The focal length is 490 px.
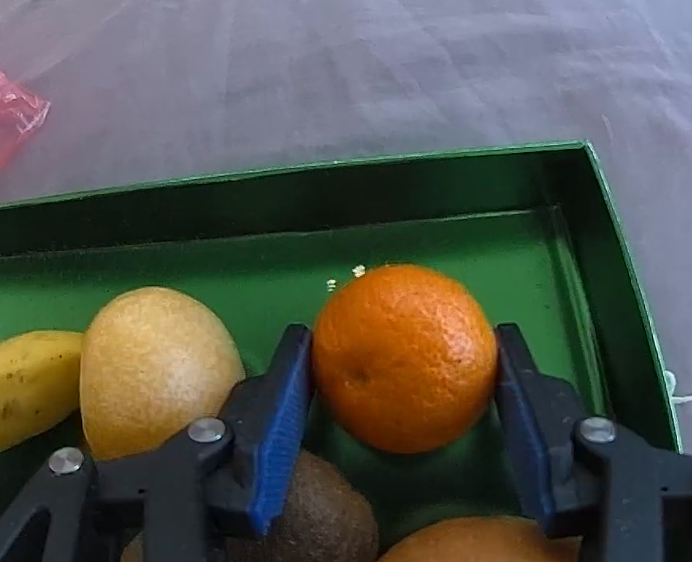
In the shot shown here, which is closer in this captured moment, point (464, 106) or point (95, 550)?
point (95, 550)

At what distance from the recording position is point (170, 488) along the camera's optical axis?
0.071 metres

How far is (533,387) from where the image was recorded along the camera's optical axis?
9.2 cm

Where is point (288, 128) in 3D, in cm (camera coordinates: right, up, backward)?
(-2.2, 5.5, -17.3)

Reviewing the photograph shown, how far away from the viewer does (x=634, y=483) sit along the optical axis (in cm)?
6.3

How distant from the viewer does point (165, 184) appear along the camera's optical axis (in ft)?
0.451

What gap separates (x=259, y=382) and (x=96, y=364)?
0.039m

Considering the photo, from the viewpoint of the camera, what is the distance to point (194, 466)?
0.076 m

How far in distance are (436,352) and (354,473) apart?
0.048m

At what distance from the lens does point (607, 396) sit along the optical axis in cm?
12.3

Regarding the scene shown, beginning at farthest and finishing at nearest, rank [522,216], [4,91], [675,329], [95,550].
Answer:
[4,91], [522,216], [675,329], [95,550]

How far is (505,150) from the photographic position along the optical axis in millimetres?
130

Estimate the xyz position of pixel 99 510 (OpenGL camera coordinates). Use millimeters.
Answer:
(-43, -41, -71)

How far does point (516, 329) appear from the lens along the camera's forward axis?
113 millimetres

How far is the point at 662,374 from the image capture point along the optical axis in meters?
0.099

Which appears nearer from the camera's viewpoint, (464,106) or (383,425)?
(383,425)

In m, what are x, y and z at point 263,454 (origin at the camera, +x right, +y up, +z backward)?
(-0.015, -0.030, -0.080)

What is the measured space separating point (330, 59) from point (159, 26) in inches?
4.02

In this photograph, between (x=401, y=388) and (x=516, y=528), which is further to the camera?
(x=401, y=388)

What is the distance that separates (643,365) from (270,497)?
9.2cm

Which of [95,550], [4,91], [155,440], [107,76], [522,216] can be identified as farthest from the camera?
[107,76]

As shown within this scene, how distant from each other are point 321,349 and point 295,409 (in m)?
0.016

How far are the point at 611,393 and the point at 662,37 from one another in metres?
0.177
